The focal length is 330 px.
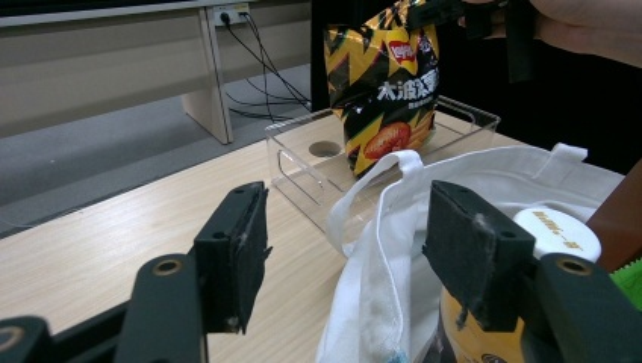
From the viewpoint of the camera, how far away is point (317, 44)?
4.596 feet

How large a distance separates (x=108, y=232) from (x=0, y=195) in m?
1.554

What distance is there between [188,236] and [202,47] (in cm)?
135.9

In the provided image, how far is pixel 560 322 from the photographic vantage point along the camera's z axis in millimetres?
56

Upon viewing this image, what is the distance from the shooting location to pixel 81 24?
1.159m

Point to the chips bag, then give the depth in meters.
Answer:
(385,83), 0.371 meters

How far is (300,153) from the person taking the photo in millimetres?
478

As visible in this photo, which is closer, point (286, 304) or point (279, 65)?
point (286, 304)

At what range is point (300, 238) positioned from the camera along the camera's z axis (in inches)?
13.93

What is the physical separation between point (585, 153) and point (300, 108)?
190.8 centimetres

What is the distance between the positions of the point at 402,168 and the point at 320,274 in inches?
6.25

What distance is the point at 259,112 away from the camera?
6.838 feet

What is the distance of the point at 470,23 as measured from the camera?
1.155ft

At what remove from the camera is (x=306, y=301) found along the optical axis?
0.955 ft

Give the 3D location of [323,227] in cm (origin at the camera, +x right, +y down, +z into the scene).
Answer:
(0.3, 5.0, 35.9)

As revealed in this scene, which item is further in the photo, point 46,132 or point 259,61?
point 46,132

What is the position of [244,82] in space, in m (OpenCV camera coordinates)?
(-0.552, -0.720, 2.377)

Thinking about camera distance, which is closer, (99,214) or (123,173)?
(99,214)
